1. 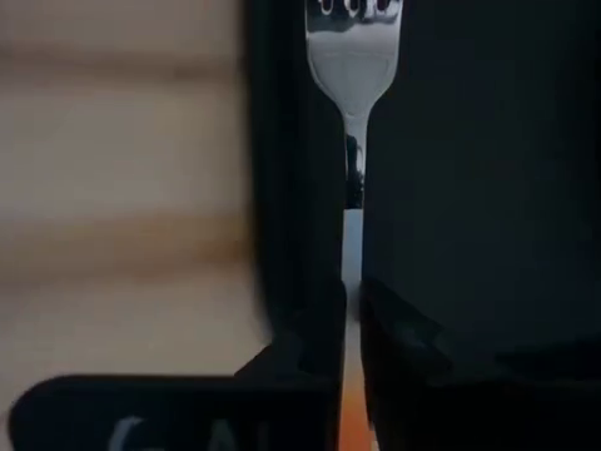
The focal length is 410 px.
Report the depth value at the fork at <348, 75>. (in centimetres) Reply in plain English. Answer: Maybe 9.5 cm.
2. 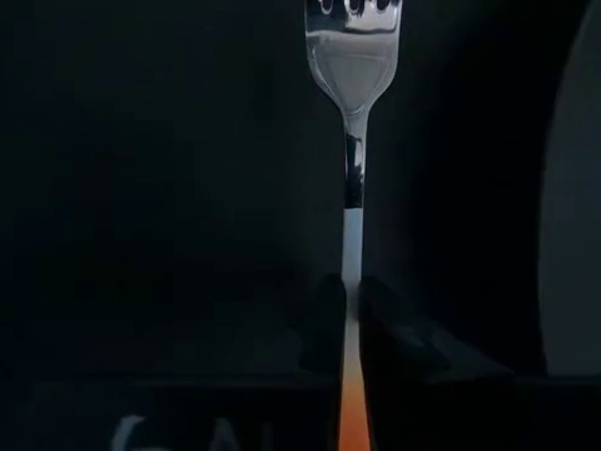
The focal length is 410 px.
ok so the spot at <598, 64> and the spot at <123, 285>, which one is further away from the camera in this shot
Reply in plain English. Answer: The farther one is the spot at <598, 64>.
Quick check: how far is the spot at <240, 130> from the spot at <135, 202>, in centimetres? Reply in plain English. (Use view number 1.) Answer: It's about 4.6 cm.
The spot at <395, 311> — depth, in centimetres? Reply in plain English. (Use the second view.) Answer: Estimated at 8.1 cm.
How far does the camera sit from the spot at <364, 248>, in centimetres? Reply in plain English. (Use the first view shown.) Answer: I'd estimate 16.2 cm.
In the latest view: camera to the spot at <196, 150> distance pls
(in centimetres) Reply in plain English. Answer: I'd say 10.8 cm.
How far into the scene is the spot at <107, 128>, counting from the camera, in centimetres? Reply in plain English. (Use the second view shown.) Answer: Its depth is about 10.0 cm.
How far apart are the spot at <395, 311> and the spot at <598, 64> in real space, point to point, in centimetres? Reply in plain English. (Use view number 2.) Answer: Best guess: 16.3 cm.
